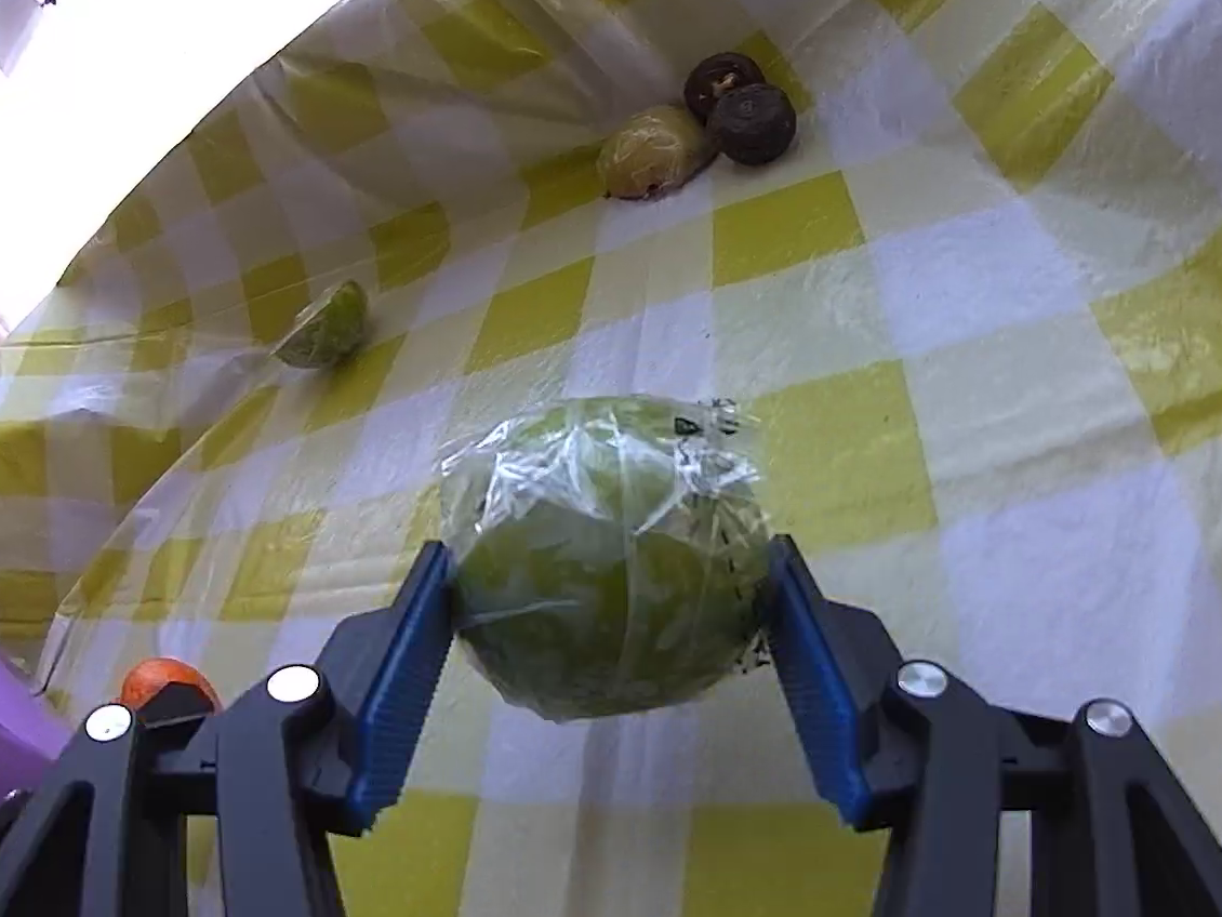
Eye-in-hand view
For a two-finger grasp, how wide is the green fruit located at (x=603, y=529)?
Options: 1.3 in | 2.0 in
2.0 in
How far is the dark round fruit located at (x=754, y=124) from where the picture was taken?
Options: 5.0 in | 10.7 in
10.7 in
